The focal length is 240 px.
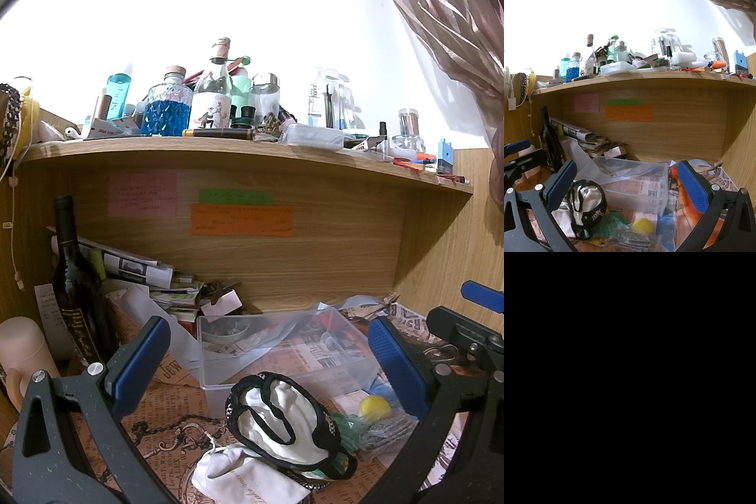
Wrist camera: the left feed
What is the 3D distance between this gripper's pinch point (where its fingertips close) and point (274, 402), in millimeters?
140

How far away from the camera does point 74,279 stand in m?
0.227

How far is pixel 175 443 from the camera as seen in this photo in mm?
206

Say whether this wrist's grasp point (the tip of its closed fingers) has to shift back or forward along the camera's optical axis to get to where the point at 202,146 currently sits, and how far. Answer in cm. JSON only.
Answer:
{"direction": "forward", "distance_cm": 9.6}

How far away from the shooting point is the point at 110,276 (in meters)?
0.321

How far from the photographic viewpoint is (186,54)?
0.378 m

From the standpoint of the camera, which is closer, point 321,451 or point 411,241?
point 321,451

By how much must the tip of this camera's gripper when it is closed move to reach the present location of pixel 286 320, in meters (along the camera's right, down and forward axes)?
(0.055, 0.094, 0.295)

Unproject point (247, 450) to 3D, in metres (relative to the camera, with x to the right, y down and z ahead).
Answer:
(-0.009, 0.192, 0.171)

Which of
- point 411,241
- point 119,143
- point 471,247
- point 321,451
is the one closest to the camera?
point 321,451

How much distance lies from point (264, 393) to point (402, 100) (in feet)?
2.446

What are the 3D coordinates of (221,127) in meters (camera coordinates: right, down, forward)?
(-0.039, -0.149, 0.256)

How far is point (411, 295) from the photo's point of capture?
50.1 centimetres

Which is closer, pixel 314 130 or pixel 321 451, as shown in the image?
pixel 321 451

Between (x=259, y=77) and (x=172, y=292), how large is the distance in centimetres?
38.1

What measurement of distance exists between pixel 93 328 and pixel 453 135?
2.577 feet

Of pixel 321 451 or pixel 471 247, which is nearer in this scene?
pixel 321 451

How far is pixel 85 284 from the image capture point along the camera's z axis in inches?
9.39

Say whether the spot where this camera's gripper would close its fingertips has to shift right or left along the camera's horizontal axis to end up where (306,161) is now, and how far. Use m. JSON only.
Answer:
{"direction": "right", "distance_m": 0.055}

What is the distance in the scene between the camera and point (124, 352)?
76 millimetres

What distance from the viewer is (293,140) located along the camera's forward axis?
23.0cm

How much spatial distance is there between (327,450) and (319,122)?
20.23 inches

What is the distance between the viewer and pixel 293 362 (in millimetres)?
385

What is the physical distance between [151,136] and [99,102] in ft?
0.415

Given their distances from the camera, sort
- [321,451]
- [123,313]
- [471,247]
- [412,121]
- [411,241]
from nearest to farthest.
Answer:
[321,451] < [123,313] < [471,247] < [412,121] < [411,241]

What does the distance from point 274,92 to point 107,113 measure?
25.8 cm

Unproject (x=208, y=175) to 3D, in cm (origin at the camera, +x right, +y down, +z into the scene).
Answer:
(-8.7, -14.6, 43.8)
